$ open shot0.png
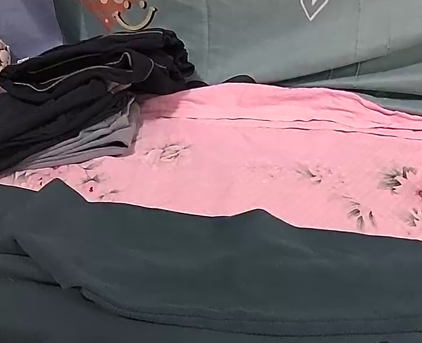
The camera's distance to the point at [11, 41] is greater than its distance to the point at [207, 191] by 203 millimetres.
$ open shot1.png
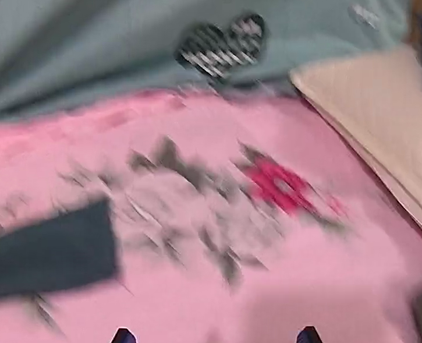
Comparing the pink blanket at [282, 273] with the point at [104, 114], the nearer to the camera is the pink blanket at [282, 273].
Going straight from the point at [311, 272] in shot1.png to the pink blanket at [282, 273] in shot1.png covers 24 millimetres.
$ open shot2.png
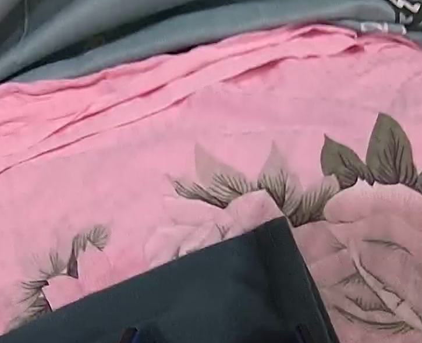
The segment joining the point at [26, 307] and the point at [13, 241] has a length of 44 millimetres.
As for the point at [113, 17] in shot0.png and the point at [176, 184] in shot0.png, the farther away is the point at [113, 17] in shot0.png.
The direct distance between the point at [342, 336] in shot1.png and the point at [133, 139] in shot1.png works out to 304 millimetres.
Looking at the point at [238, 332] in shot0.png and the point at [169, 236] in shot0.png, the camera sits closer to the point at [238, 332] in shot0.png.
